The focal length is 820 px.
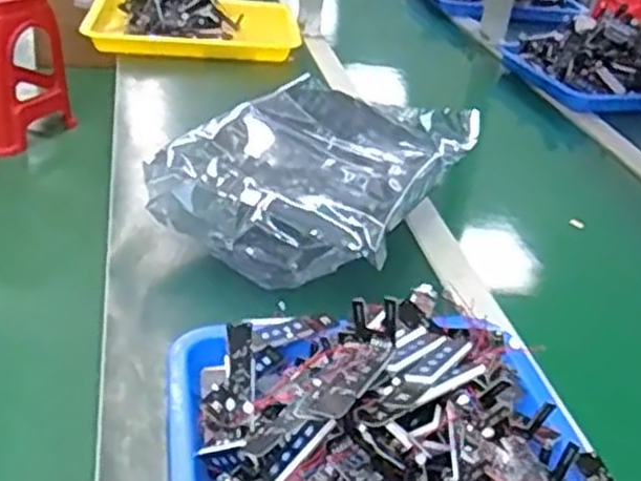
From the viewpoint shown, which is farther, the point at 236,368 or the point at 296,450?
the point at 236,368

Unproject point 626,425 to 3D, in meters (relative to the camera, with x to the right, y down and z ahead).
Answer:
(0.468, 0.283, 1.258)

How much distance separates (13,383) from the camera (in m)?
1.650

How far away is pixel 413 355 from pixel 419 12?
5.077ft

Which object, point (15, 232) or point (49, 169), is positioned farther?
point (49, 169)

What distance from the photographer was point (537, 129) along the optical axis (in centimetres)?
140.9

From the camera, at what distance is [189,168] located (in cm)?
74.2

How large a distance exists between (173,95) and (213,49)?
100 mm

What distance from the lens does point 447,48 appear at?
172.8 centimetres

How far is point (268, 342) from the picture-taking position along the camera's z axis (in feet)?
1.946

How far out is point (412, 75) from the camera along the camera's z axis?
6.101ft

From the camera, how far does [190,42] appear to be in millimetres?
1268

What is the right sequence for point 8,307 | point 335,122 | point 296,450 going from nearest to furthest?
point 296,450, point 335,122, point 8,307

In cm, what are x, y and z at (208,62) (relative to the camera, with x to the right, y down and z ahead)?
(-17.6, -27.9, 129.7)

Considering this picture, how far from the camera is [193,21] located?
1324 millimetres

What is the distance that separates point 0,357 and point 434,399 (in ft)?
4.816

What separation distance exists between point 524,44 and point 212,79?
526 millimetres

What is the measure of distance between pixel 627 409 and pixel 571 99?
1.583 ft

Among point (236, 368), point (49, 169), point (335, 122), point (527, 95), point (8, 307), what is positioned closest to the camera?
point (236, 368)

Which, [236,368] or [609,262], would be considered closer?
[236,368]

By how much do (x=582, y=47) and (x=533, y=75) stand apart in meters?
0.089

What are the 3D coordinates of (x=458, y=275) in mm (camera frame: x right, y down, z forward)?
(134, 34, 795)

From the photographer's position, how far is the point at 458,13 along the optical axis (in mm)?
1712
